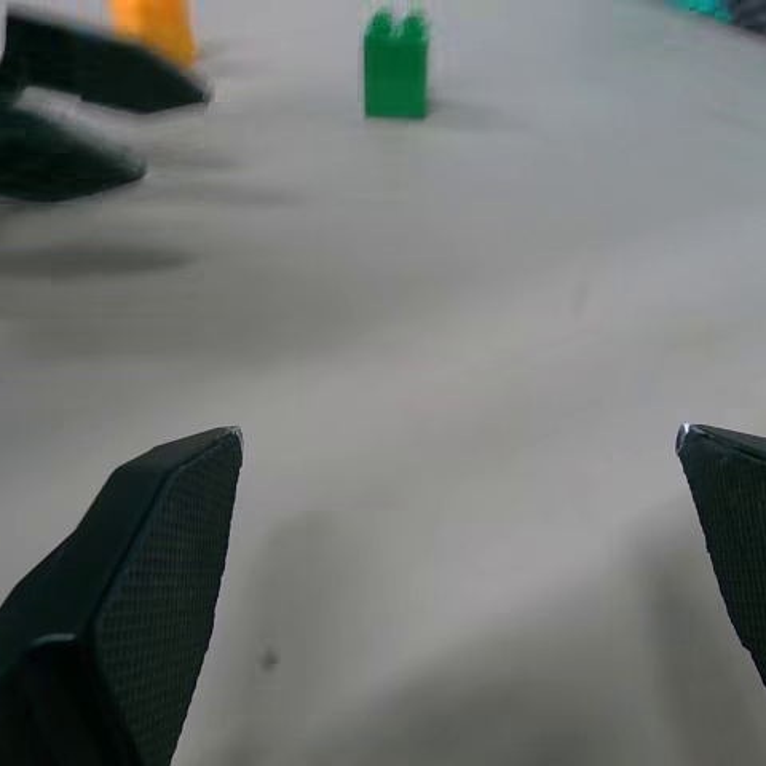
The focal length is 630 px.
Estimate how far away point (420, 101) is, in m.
0.296
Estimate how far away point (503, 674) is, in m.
0.114
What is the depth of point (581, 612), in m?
0.121
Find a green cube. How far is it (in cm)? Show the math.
Pixel: (396, 48)
Edges: (364, 63), (426, 63)
Span in the image = 426 - 364 = 62 px
True span: about 2.8 cm
Distance = focal length * true span / span in the image = 630 * 2.8 / 62 = 28.5 cm
